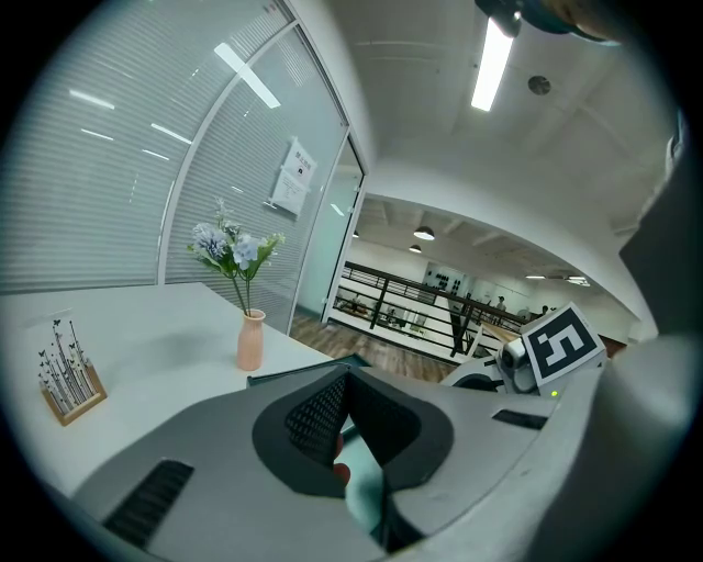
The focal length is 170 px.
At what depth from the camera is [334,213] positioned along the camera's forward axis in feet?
6.366

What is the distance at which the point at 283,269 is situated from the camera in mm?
1306

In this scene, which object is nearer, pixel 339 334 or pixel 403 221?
pixel 339 334

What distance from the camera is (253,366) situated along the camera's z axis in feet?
1.025

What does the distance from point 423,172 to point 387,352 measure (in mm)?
2817

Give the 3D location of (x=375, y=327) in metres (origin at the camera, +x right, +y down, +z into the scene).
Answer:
(0.403, 0.819, 2.842)

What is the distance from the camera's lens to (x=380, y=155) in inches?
93.08

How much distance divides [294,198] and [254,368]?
1159 millimetres

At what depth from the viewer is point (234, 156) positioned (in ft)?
1.949

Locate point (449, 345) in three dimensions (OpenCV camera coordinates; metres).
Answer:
(1.820, 1.196, 2.722)

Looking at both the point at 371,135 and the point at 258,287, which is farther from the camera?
the point at 371,135

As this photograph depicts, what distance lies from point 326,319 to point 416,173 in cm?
278.3

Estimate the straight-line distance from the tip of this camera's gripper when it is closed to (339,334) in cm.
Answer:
244.9

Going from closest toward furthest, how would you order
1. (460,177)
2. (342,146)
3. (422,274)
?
(342,146) < (460,177) < (422,274)

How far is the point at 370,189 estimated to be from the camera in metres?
2.439

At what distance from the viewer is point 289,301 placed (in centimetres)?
153.3

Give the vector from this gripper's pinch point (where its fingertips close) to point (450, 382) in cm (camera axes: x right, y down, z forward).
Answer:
(11.1, 6.9, 5.5)

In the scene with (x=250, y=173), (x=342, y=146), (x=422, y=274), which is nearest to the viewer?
(x=250, y=173)

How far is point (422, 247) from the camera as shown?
155.43 inches

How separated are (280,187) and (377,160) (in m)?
2.179

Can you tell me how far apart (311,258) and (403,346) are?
1.957 m

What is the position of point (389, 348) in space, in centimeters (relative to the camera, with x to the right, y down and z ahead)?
(57.1, 103.6, 241.1)

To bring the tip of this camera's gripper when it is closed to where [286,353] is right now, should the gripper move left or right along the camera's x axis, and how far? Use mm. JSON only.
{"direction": "left", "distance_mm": 189}

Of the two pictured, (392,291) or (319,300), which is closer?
(319,300)

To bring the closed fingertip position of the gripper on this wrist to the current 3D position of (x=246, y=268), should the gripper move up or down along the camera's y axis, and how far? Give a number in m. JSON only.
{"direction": "up", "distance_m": 0.075}

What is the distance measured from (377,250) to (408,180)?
2.037 m

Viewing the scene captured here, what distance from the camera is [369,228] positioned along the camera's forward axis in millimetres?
4161
